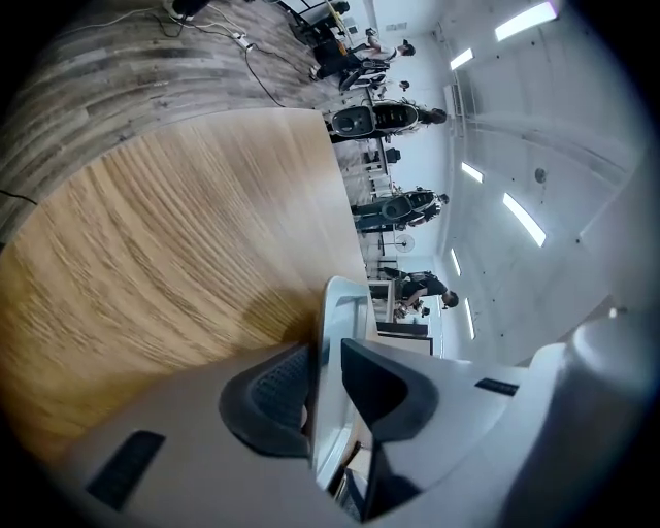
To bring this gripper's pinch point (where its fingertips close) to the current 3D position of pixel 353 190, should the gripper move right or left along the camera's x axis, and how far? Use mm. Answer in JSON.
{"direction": "right", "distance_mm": 571}

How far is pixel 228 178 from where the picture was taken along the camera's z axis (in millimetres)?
68

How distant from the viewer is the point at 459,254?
4.428 meters

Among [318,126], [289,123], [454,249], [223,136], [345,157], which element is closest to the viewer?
[223,136]

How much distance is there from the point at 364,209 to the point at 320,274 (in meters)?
2.964

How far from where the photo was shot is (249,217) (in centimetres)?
8.2

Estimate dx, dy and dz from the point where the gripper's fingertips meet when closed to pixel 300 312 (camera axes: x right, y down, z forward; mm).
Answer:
(-29, -13, 18)

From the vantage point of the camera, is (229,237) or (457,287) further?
(457,287)

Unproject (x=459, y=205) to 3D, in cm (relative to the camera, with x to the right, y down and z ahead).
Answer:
(444.8, -197.0, 402.6)

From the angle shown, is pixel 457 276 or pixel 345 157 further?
pixel 457 276

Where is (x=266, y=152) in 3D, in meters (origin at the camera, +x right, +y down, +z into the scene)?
(-0.040, -0.078, 0.090)

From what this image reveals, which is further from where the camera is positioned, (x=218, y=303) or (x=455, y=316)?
(x=455, y=316)

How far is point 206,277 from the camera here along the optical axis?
61 mm

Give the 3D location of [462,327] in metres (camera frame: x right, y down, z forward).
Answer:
(4.079, 1.853, 3.549)

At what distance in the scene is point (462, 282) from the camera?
4054 millimetres

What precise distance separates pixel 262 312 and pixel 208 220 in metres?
0.061

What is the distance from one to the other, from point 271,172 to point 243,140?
0.028m

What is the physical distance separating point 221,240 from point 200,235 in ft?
0.035

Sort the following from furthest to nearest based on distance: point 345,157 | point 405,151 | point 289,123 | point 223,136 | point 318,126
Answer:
point 405,151
point 345,157
point 318,126
point 289,123
point 223,136

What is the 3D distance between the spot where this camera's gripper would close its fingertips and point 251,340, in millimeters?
59

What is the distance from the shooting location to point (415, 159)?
3.809 meters

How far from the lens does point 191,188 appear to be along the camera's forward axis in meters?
0.052

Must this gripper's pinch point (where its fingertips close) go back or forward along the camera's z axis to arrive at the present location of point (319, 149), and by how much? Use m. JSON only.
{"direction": "forward", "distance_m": 0.045}

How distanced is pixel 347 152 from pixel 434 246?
4.709 m

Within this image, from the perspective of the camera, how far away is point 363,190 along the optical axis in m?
3.762

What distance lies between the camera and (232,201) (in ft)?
0.236
